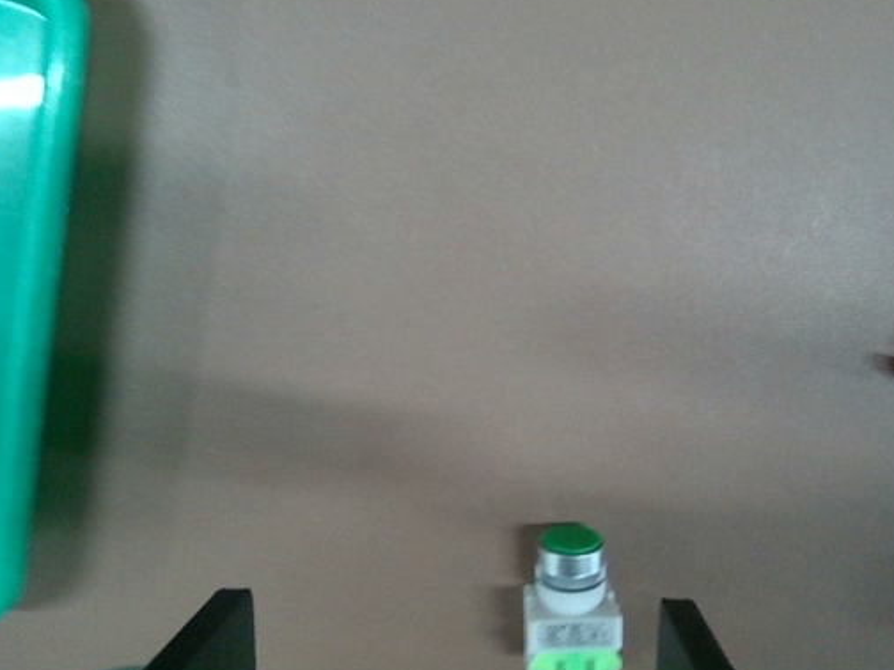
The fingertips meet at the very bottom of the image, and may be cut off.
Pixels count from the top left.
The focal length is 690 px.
Tell me how much farther the gripper must advance to line up with the green button at (572, 539). approximately 10.7 cm
Exercise: find the lateral displacement from the fingertips to the green button at (572, 539). right: 3.8 cm
Checking alignment with the green tray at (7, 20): does the arm go left or right? left
In the tool frame, what's the up-or-down component of the offset to the green tray from the tool axis? up: 17.8 cm
How far in front of the end effector tip, along its axis, is the green tray? approximately 8.5 cm
